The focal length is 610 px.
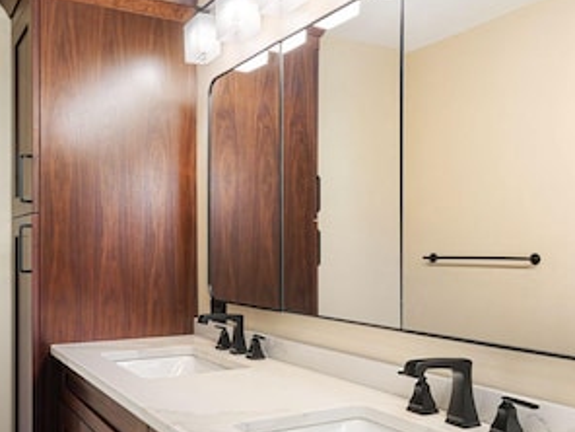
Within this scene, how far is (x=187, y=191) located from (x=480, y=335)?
1478 mm

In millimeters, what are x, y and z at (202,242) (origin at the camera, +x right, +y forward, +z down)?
(-347, 2467, 107)

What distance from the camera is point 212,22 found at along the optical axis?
2.23 metres

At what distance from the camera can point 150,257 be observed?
2400 millimetres

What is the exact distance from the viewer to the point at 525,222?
4.10 ft

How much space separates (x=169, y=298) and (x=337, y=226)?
96cm

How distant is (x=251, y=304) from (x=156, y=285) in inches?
19.4

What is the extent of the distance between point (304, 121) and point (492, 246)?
0.78 m

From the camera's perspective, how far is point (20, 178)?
2370mm

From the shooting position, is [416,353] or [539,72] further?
[416,353]

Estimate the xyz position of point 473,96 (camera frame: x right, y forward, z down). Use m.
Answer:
(0.40, 1.37, -0.26)

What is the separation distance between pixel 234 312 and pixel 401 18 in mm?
1215

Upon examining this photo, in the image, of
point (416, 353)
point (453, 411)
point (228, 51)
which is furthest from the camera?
point (228, 51)

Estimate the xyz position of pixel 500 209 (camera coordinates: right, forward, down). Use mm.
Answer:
(431, 1297, -13)

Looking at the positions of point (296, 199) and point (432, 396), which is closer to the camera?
point (432, 396)

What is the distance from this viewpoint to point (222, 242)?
2.28 metres

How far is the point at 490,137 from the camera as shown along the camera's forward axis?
4.34 feet

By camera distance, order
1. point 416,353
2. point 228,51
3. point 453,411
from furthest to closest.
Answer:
point 228,51 > point 416,353 > point 453,411

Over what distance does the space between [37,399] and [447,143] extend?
5.46ft

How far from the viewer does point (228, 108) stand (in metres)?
2.27

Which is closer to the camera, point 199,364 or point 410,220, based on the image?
point 410,220

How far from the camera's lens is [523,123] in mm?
1259

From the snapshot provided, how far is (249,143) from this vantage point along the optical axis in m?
2.14
